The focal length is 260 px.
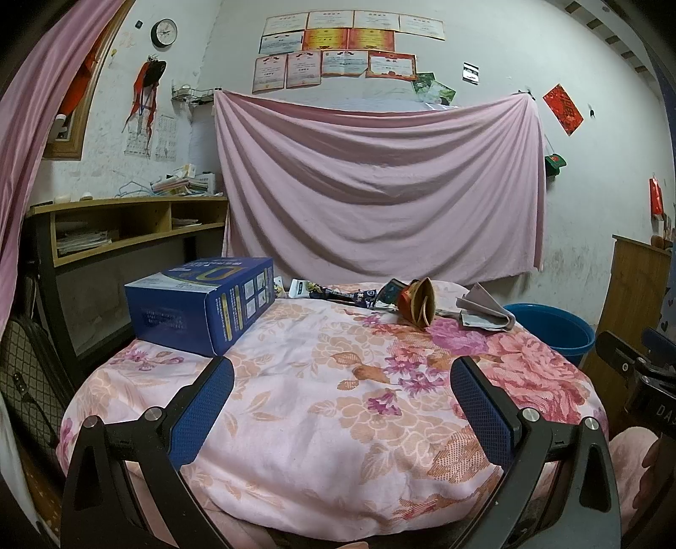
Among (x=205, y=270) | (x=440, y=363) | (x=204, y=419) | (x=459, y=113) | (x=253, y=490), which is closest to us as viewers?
(x=204, y=419)

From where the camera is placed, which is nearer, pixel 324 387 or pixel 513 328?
pixel 324 387

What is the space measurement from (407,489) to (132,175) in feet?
4.630

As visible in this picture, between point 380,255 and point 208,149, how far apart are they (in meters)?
1.180

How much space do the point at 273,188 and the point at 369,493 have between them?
1294 mm

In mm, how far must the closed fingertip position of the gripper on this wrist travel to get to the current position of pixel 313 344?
167

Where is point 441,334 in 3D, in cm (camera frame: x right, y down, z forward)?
(13.2, 6.5, 31.4)

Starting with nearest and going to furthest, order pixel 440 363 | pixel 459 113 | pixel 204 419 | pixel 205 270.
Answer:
1. pixel 204 419
2. pixel 440 363
3. pixel 205 270
4. pixel 459 113

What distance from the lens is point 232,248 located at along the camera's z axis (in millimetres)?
1289

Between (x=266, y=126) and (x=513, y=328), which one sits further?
(x=266, y=126)

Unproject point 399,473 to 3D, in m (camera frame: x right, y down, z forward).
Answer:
(0.037, 0.117, 0.126)

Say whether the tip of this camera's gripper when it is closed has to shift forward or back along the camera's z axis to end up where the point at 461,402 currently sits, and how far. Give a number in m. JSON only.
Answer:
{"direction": "back", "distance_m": 0.038}

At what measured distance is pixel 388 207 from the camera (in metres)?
1.248

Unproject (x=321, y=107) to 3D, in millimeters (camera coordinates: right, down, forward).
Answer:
(-90, -912, 1114)

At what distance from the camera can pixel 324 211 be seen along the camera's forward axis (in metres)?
1.261

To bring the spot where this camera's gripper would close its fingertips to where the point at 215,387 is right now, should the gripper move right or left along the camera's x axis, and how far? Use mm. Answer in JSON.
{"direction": "left", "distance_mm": 49}

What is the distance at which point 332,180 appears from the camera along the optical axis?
1214mm

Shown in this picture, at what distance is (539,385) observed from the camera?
17.9 centimetres

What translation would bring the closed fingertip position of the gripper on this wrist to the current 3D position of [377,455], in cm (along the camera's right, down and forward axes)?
(2.5, 7.5, 0.9)

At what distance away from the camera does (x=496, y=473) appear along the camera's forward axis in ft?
0.357

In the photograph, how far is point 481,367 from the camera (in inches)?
9.04

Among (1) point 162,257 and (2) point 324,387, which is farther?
(1) point 162,257

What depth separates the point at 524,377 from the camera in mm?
200

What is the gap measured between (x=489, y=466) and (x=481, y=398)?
0.099m

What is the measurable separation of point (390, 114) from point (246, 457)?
1.417 meters

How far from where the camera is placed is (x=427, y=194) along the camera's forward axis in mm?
1217

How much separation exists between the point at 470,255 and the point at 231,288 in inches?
50.08
